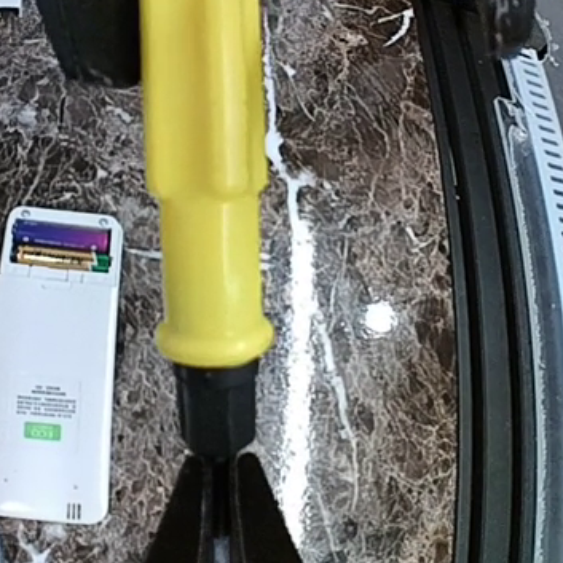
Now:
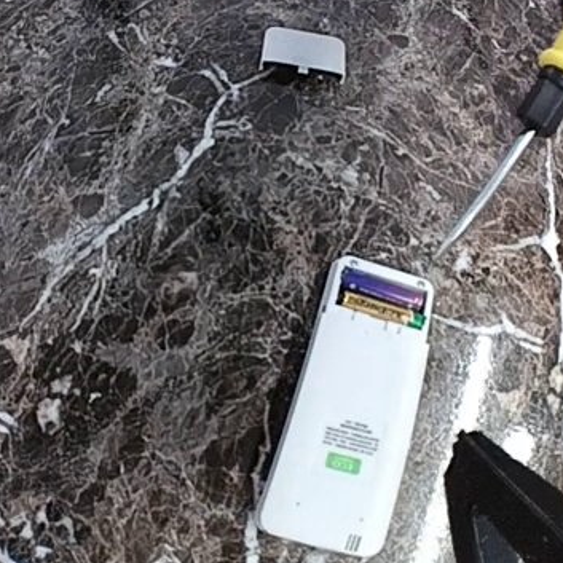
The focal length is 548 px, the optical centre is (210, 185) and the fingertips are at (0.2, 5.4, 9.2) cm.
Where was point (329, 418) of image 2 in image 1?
[18, 387]
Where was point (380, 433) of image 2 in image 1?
[75, 393]
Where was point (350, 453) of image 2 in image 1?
[47, 420]
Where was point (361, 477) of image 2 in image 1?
[64, 443]
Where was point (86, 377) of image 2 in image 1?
out of view
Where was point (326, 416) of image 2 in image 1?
[16, 385]
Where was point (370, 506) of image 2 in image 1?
[81, 471]
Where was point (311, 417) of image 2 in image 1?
[1, 388]
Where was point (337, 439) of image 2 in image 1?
[30, 407]
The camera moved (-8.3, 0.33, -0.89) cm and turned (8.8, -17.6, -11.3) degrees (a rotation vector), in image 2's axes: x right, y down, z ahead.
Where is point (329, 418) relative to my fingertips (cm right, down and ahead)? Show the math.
In image 1: (18, 387)
Lens distortion: too large to triangulate
Estimated depth ≈ 21.4 cm
Right of the camera ≈ 5.0 cm
Down from the camera ≈ 9.8 cm
Offset = (right, down, depth) - fingertips = (5.0, 9.8, 21.4) - (0.2, 5.4, 9.2) = (4.8, 4.4, 12.2) cm
Between the fingers? no
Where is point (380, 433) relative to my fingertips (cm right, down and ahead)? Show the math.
In image 1: (75, 393)
Lens distortion: too large to triangulate
Estimated depth ≈ 21.1 cm
Right of the camera ≈ 7.3 cm
Down from the camera ≈ 10.6 cm
Offset = (right, down, depth) - fingertips = (7.3, 10.6, 21.1) - (0.2, 5.4, 9.2) = (7.1, 5.2, 11.9) cm
Between the fingers? no
